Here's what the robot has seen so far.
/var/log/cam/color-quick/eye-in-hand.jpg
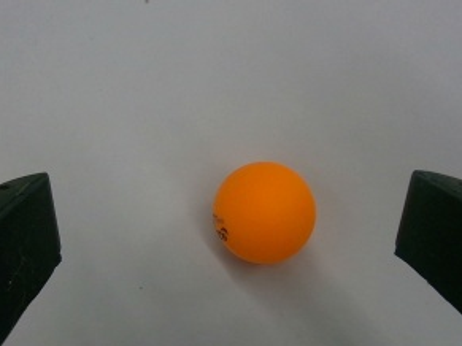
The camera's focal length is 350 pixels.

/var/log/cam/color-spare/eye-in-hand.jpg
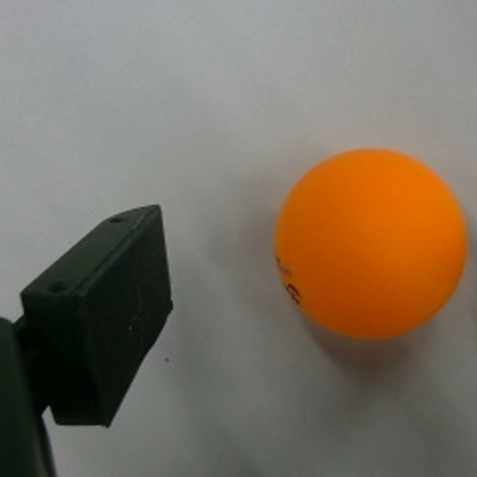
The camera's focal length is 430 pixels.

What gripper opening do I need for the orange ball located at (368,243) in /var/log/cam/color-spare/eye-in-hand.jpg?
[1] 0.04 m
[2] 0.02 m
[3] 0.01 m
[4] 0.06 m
[1] 0.04 m
